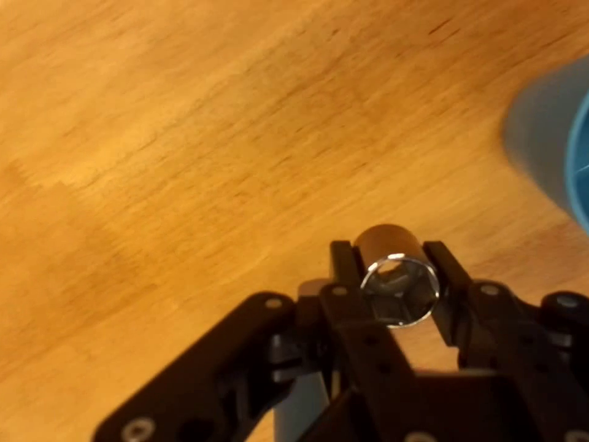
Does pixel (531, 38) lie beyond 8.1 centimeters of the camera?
yes

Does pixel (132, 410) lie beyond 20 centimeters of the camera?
no

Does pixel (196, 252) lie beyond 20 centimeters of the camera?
yes

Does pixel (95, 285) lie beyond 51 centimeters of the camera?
no

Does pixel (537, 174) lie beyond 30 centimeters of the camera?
no

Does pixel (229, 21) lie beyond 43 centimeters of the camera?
no

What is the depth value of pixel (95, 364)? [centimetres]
27.4 centimeters

